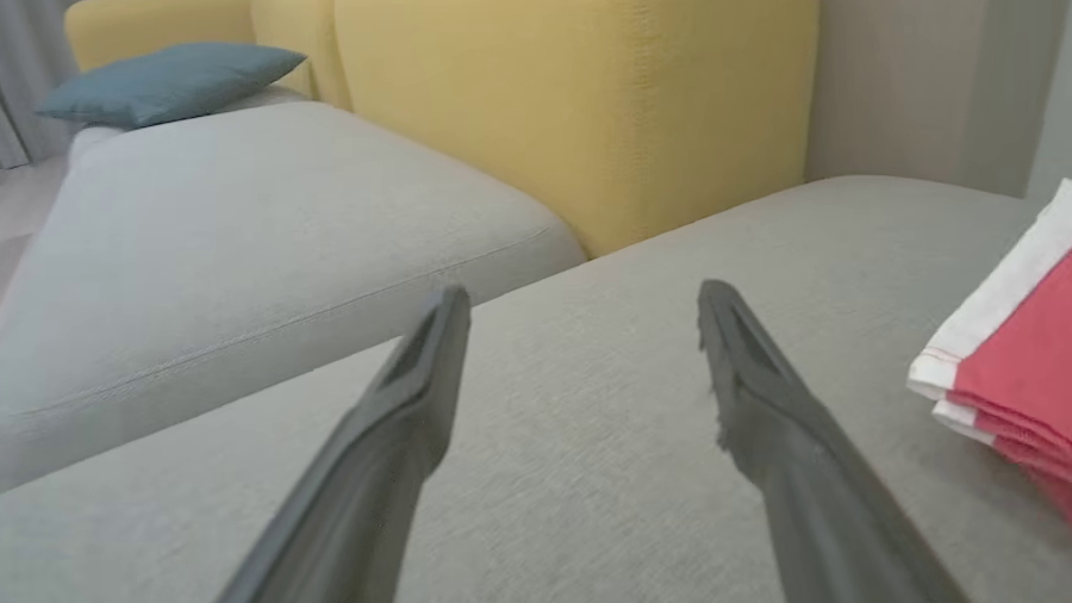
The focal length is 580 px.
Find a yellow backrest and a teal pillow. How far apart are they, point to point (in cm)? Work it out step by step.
Yellow backrest: pixel (577, 36), depth ≈ 62.0 cm
Teal pillow: pixel (175, 84), depth ≈ 134.9 cm
Gap in the image plane ≈ 96.7 cm
Depth gap = 134.9 − 62.0 = 72.9 cm
Distance = √(gap in the image plane² + depth gap²) = √(96.7² + 72.9²) = 121.1 cm
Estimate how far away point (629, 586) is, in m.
0.205
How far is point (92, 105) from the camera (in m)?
1.335
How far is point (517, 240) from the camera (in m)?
0.624
